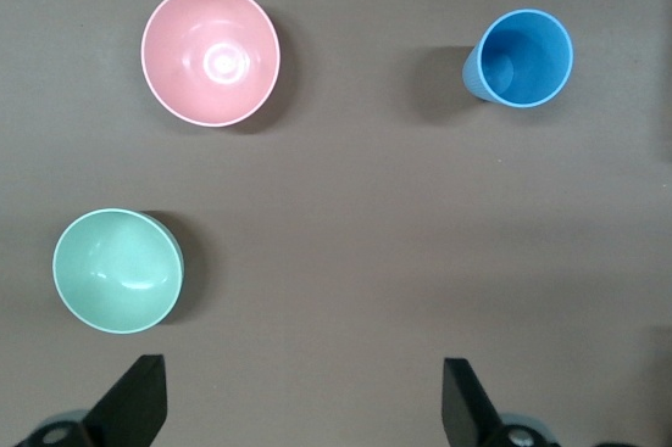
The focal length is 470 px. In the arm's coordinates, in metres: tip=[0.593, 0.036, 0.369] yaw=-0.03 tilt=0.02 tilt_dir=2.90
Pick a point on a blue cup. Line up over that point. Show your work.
Blue cup: at (520, 66)
Where the gripper would land: (332, 213)
Gap right in the image ~ 0.197 m
Gap up in the image ~ 0.155 m
Image right, in the arm's axes = (cos(yaw), sin(yaw)) = (cos(-0.03), sin(-0.03)) = (1.000, -0.030)
Image up, in the arm's axes = (-sin(yaw), cos(yaw)) = (0.030, 1.000)
Move = gap right * image right + gap up * image up = 0.197 * (1.000, -0.030) + 0.155 * (0.030, 1.000) = (0.202, 0.149) m
Goal = tip + move = (0.593, 0.036) + (0.202, 0.149) = (0.795, 0.185) m
Distance to move = sqrt(0.202**2 + 0.149**2) = 0.251 m
Already lined up (within 0.02 m)? 0.251 >= 0.02, so no
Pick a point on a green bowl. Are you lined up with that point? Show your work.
Green bowl: at (118, 267)
Where the gripper would land: (332, 213)
Gap right in the image ~ -0.245 m
Gap up in the image ~ -0.059 m
Image right, in the arm's axes = (cos(yaw), sin(yaw)) = (cos(-0.03), sin(-0.03)) = (1.000, -0.030)
Image up, in the arm's axes = (-sin(yaw), cos(yaw)) = (0.030, 1.000)
Move = gap right * image right + gap up * image up = -0.245 * (1.000, -0.030) + (-0.059) * (0.030, 1.000) = (-0.247, -0.052) m
Goal = tip + move = (0.593, 0.036) + (-0.247, -0.052) = (0.346, -0.016) m
Distance to move = sqrt((-0.247)**2 + (-0.052)**2) = 0.252 m
Lined up (within 0.02 m)? 0.252 >= 0.02, so no
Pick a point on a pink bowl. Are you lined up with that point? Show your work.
Pink bowl: at (210, 45)
Where the gripper would land: (332, 213)
Gap right in the image ~ -0.124 m
Gap up in the image ~ 0.181 m
Image right, in the arm's axes = (cos(yaw), sin(yaw)) = (cos(-0.03), sin(-0.03)) = (1.000, -0.030)
Image up, in the arm's axes = (-sin(yaw), cos(yaw)) = (0.030, 1.000)
Move = gap right * image right + gap up * image up = -0.124 * (1.000, -0.030) + 0.181 * (0.030, 1.000) = (-0.119, 0.185) m
Goal = tip + move = (0.593, 0.036) + (-0.119, 0.185) = (0.474, 0.221) m
Distance to move = sqrt((-0.119)**2 + 0.185**2) = 0.220 m
Lined up (within 0.02 m)? 0.220 >= 0.02, so no
